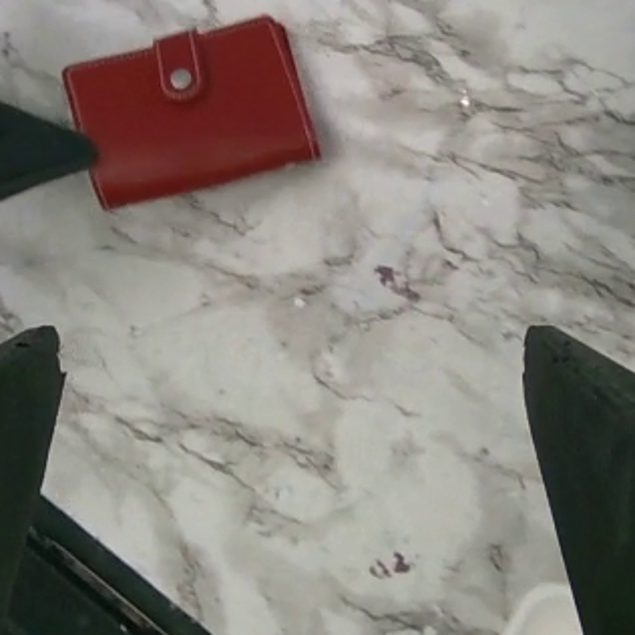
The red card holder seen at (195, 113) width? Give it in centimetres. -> Approximately 10 cm.
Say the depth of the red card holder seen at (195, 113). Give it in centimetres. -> Approximately 36 cm.
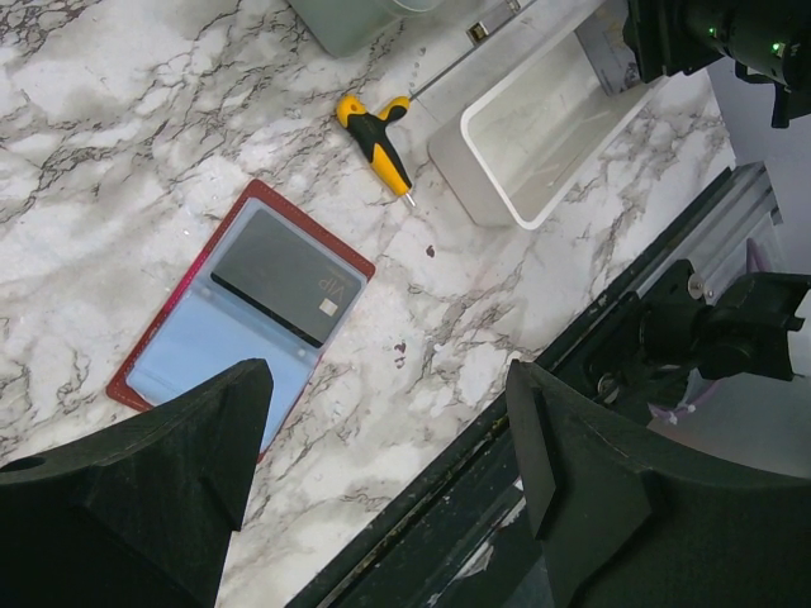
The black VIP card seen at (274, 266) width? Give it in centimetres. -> Approximately 6 cm.
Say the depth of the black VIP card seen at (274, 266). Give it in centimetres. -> Approximately 32 cm.
